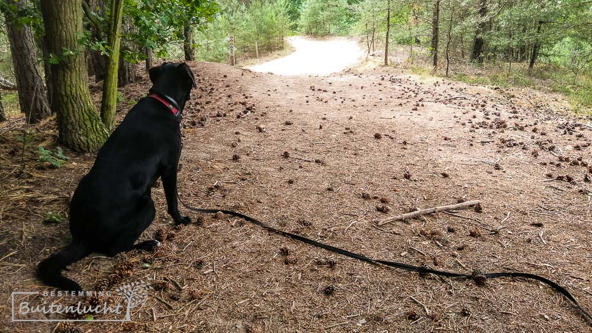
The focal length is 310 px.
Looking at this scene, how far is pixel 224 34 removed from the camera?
68.9ft

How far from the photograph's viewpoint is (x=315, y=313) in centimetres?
235

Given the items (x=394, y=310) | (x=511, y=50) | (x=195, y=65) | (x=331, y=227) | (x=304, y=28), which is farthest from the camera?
(x=304, y=28)

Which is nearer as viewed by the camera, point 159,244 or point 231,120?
point 159,244

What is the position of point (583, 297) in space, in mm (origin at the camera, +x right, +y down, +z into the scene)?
(2235, 1022, 2439)

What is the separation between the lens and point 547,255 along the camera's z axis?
2908 millimetres

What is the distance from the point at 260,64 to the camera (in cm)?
2133

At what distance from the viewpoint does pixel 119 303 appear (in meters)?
2.31

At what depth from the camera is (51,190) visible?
11.8 ft

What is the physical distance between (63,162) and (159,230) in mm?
2130

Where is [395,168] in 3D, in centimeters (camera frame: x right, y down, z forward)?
(149, 4, 472)

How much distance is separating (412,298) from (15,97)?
22282mm

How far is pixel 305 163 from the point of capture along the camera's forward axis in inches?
192

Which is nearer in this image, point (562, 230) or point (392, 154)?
point (562, 230)

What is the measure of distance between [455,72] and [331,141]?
1176 cm

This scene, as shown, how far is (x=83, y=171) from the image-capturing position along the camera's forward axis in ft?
13.3

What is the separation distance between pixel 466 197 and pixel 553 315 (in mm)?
1782

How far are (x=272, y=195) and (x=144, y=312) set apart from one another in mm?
2017

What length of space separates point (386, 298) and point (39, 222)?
10.9ft

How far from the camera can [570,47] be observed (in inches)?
634

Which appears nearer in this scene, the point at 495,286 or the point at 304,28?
the point at 495,286

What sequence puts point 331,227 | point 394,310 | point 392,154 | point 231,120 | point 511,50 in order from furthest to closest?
point 511,50 → point 231,120 → point 392,154 → point 331,227 → point 394,310

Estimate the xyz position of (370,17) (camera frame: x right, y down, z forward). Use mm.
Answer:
(4749, -9535, 20047)
